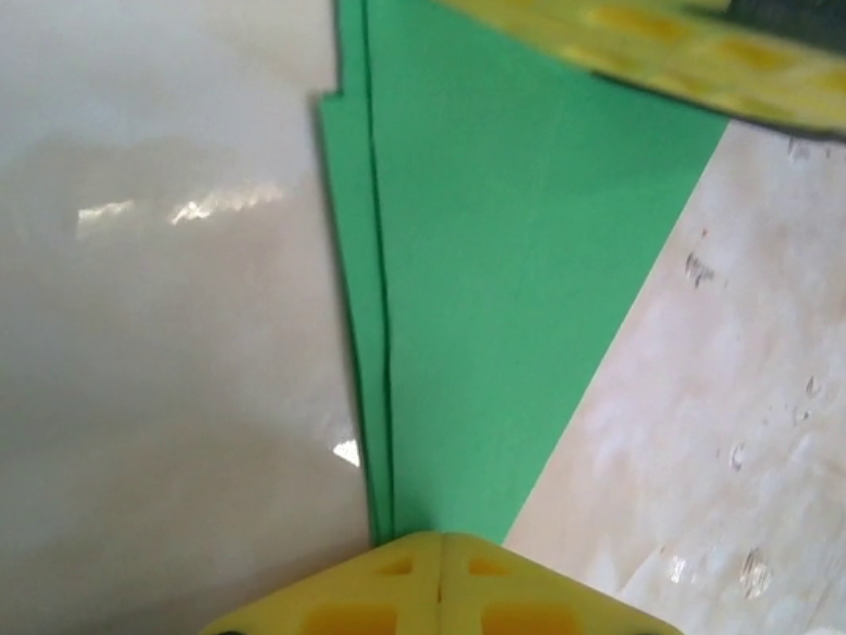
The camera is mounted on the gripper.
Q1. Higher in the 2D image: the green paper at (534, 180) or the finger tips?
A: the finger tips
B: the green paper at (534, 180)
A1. B

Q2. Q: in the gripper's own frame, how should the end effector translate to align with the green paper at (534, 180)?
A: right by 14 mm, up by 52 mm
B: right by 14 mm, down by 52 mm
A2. A

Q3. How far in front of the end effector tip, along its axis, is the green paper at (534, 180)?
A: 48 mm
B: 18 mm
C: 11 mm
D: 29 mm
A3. D

